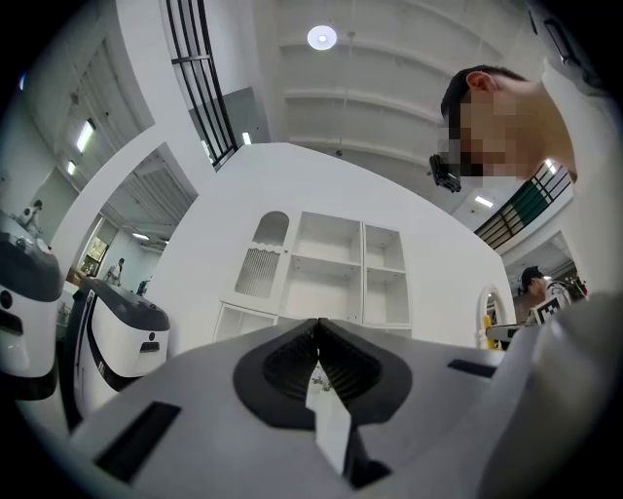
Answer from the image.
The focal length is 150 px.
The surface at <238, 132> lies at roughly 127.9 in from the camera.
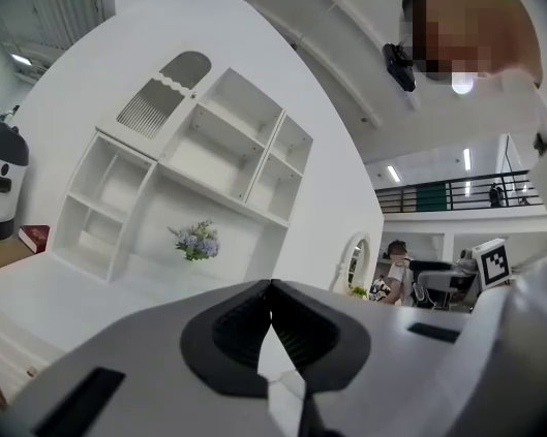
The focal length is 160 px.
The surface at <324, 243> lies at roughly 53.0 in from the camera.
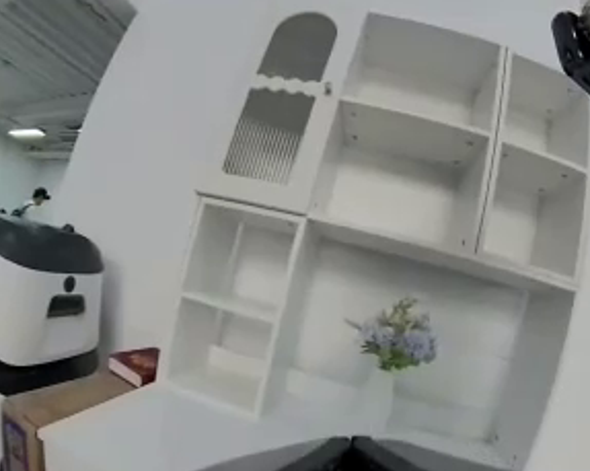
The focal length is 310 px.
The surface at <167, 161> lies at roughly 48.8 in from the camera.
